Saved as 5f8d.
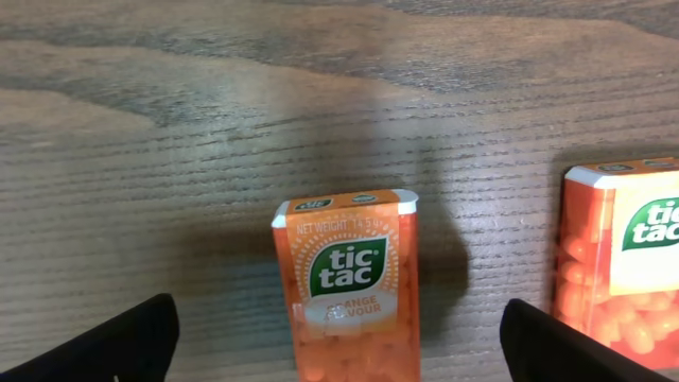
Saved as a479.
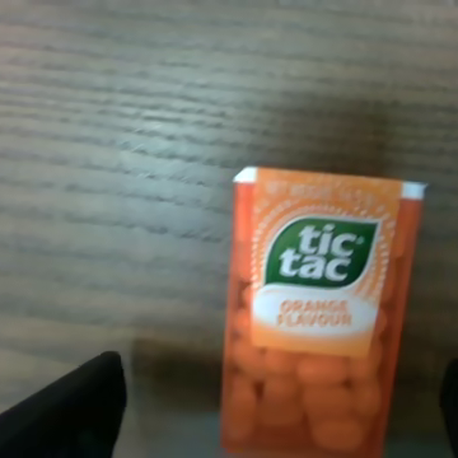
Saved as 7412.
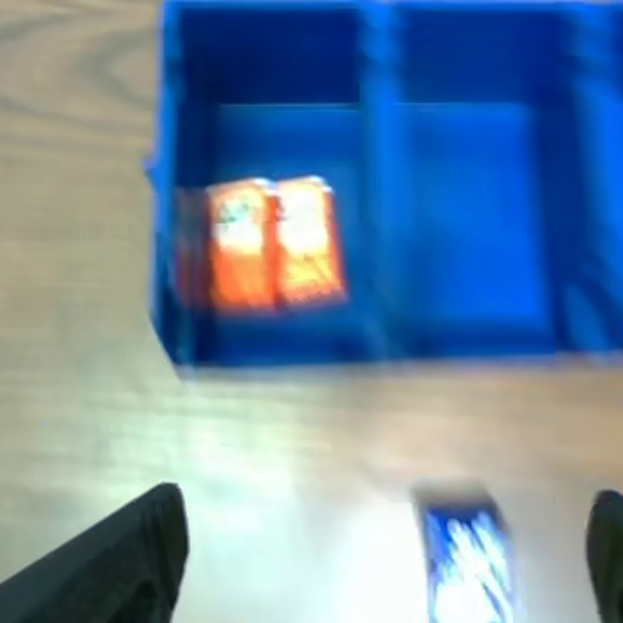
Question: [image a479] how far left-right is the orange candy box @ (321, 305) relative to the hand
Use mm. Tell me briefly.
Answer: It's 9 millimeters right.

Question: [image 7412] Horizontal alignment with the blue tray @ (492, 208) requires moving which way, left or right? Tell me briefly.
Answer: Right, as far as I can tell.

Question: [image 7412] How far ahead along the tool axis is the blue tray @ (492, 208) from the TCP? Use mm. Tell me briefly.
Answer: Roughly 257 millimeters.

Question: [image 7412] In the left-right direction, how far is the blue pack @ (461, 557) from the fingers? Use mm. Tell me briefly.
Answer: 33 millimeters right, roughly.

